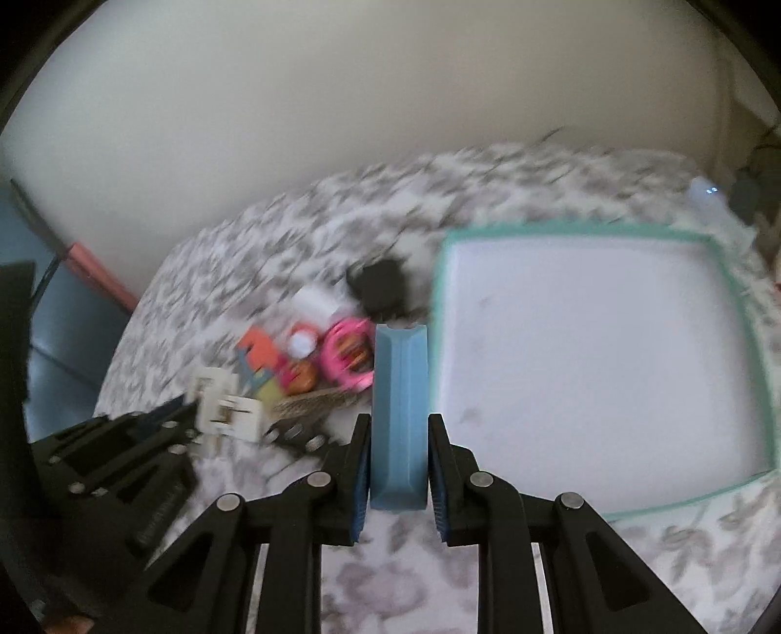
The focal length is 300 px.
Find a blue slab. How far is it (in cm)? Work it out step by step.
Position in the image: (399, 410)
Edges: (372, 417), (427, 418)
Size in pixels = sqrt((427 - 372)^2 + (418 - 417)^2) = 55 px
Physical size: about 1.8 cm
Distance from the camera = focal length * physical size / size in pixels = 300 * 1.8 / 55 = 9.8 cm
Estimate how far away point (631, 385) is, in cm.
16.9
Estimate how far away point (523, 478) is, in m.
0.172
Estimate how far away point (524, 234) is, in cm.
24.4
